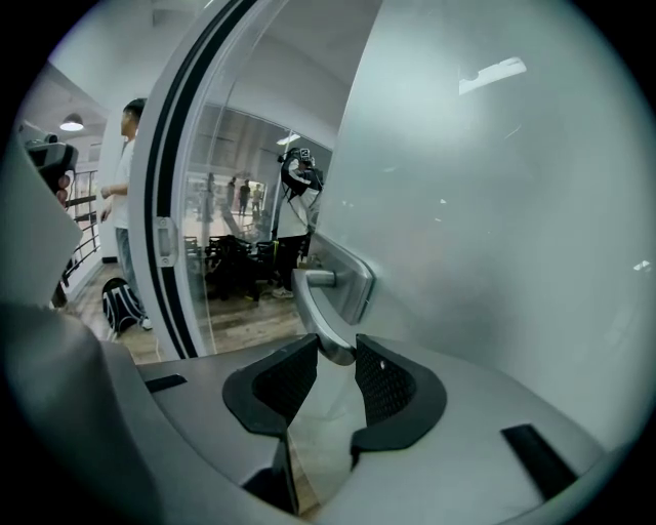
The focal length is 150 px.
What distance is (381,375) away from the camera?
0.228ft

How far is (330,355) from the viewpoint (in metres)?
0.099

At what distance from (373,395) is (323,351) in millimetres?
44

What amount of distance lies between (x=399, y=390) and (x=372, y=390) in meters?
0.023

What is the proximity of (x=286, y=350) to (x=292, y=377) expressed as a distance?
1.7cm

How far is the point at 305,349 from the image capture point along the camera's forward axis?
0.283 feet

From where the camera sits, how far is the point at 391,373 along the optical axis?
2.53 inches

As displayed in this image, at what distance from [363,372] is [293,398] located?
45 mm

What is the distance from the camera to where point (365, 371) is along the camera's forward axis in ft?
0.269

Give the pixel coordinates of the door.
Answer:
(492, 205)

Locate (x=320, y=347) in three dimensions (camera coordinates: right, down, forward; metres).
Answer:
(-0.007, 0.062, 0.101)

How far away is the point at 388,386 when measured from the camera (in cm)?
6.4

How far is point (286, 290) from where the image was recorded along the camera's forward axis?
176.1 centimetres

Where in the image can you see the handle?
(311, 308)

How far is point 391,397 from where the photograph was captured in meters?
0.061

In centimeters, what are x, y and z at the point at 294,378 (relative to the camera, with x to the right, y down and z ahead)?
(-2.0, 6.8, 7.4)
